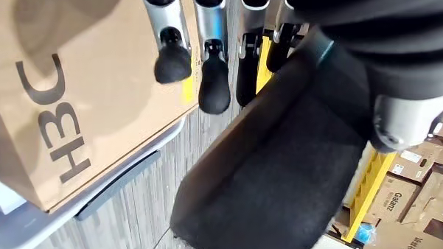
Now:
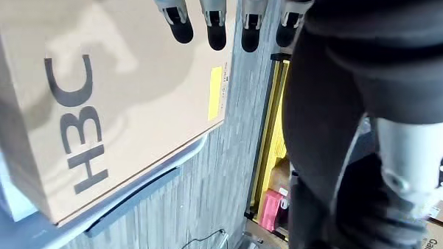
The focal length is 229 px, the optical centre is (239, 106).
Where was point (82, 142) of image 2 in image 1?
[62, 136]
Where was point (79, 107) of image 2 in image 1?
[55, 104]
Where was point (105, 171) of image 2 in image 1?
[87, 160]
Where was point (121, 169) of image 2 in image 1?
[102, 157]
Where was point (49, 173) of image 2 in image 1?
[34, 167]
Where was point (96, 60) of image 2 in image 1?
[66, 59]
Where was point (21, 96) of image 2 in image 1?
out of view
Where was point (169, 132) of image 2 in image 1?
[146, 119]
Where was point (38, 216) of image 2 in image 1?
[27, 207]
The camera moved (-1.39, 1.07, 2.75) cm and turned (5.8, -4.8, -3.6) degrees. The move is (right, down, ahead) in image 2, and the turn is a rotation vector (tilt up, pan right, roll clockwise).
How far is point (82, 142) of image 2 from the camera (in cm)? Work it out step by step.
In image 1: (62, 136)
Lens distortion: small
Corrected for the turn = (62, 136) rotated by (-5.8, 4.8, 3.6) degrees = (86, 147)
Parallax in y = 147 - 142 = 5 px, too small to triangulate
Depth by eye ≈ 23.8 cm
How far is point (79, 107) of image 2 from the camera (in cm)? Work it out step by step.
In image 1: (55, 104)
Lens distortion: small
Corrected for the turn = (55, 104) rotated by (-5.8, 4.8, 3.6) degrees = (84, 116)
Parallax in y = 116 - 107 = 9 px, too small to triangulate
Depth by eye ≈ 22.5 cm
